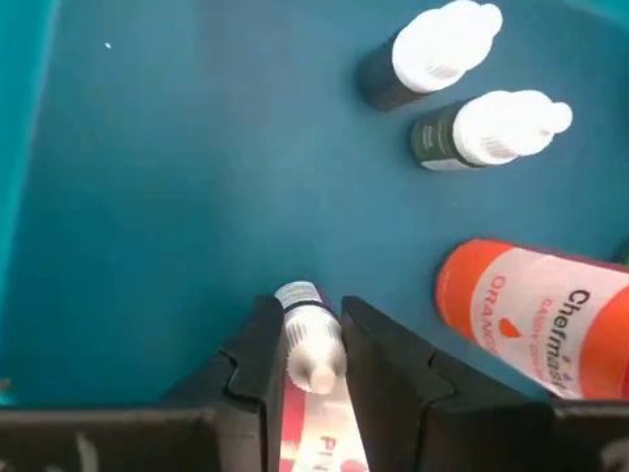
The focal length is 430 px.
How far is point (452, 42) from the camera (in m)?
0.091
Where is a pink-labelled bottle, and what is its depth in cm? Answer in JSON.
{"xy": [579, 319], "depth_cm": 9.2}
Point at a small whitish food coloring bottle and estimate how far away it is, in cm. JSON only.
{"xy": [477, 133], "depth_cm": 10.2}
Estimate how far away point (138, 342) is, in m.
0.131
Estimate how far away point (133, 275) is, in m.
0.128
